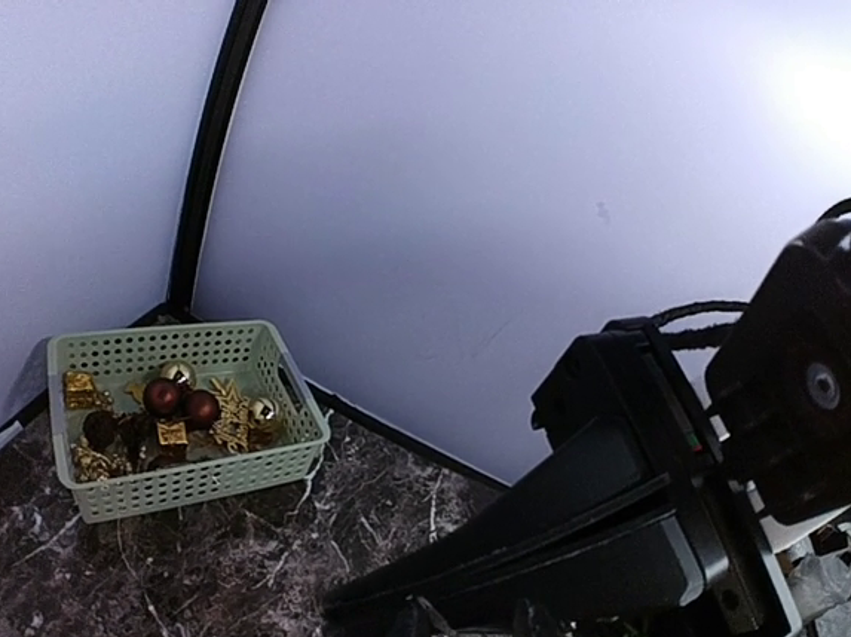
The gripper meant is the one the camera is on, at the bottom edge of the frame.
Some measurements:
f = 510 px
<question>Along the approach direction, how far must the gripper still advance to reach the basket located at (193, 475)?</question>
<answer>approx. 0.297 metres</answer>
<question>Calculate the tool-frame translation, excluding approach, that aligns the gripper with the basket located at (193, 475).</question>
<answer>left: 0.267 metres / down: 0.200 metres</answer>
